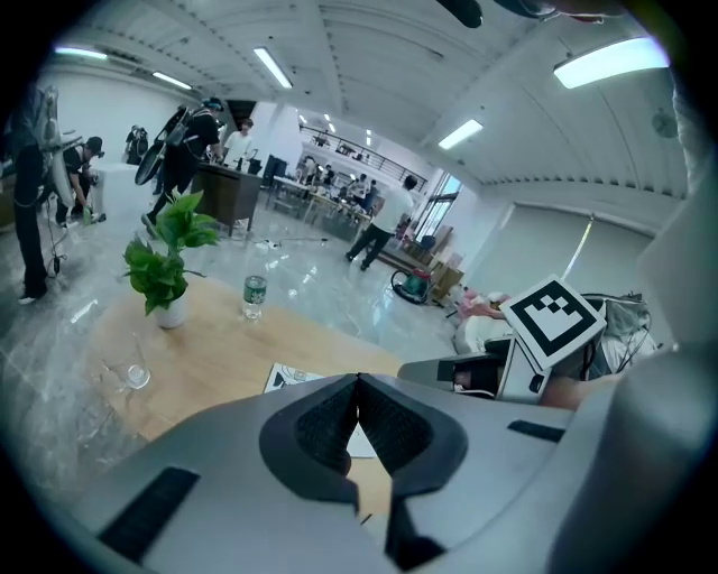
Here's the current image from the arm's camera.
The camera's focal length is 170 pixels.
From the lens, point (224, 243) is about 1709 mm away.
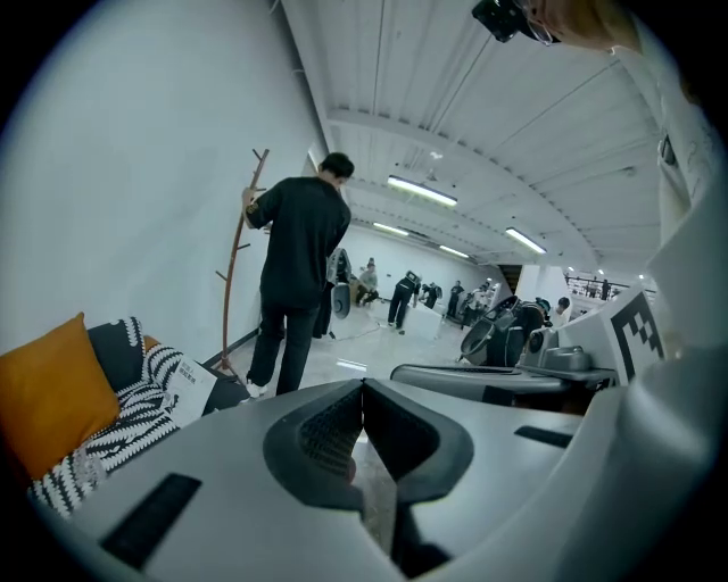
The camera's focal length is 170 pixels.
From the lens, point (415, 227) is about 4502 mm away.
